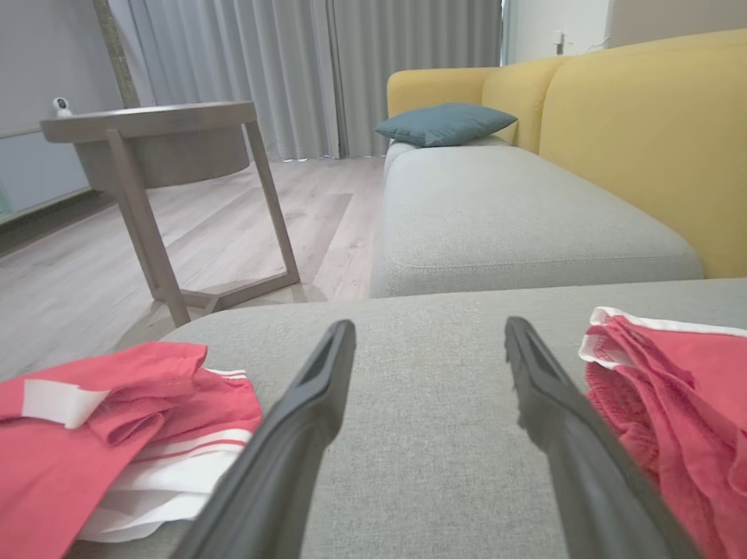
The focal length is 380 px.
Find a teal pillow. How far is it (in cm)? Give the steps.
Position in the image: (445, 122)
Edges: (375, 129), (516, 120)
Size in the image = sqrt((516 - 375)^2 + (129 - 120)^2) = 141 px
True size ≈ 65.6 cm
Depth = focal length * true size / size in the image = 380 * 65.6 / 141 = 176.8 cm
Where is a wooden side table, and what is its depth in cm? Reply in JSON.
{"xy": [154, 147], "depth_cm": 78.1}
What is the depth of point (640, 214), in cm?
75.6
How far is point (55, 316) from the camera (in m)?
1.165
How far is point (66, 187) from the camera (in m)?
1.982
